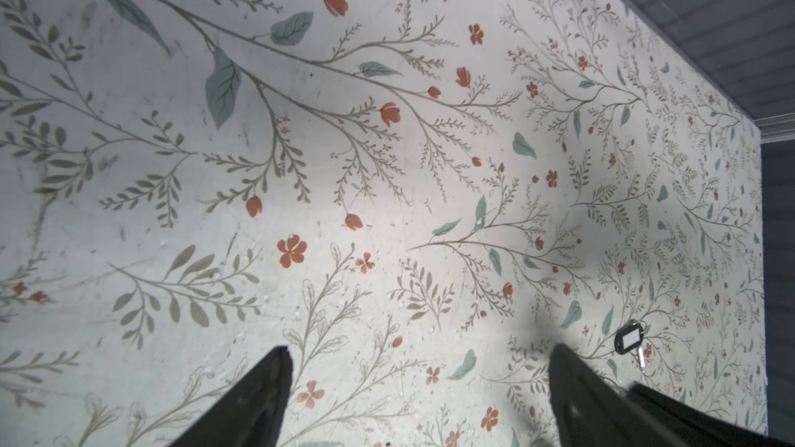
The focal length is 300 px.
- the black key tag left or right of hand: Right.
- the black key tag ahead of fingertips along the approach axis: 16.3 centimetres.
